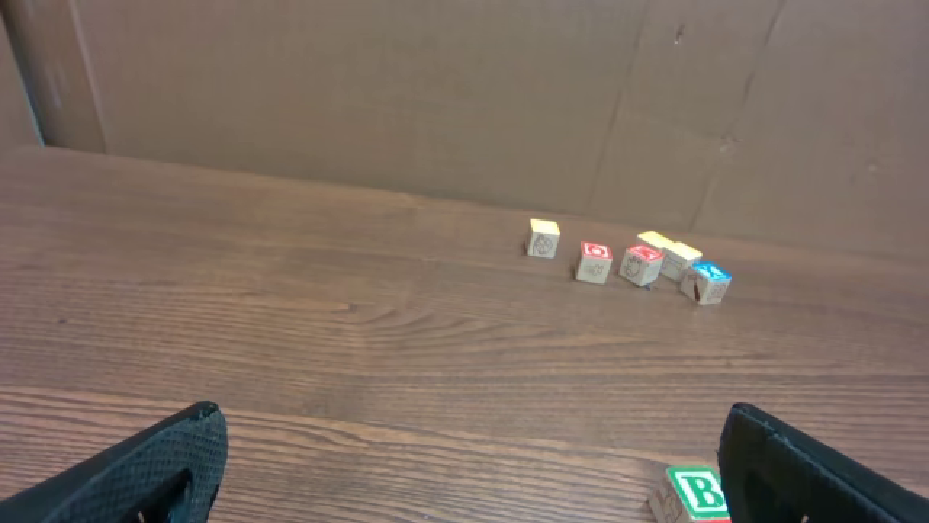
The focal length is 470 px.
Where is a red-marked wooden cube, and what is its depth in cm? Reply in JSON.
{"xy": [595, 262], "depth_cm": 47.1}
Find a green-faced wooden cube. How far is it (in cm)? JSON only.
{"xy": [688, 500], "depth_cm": 24.4}
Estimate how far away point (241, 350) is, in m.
0.336
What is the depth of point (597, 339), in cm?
40.0
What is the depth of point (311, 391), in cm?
31.2
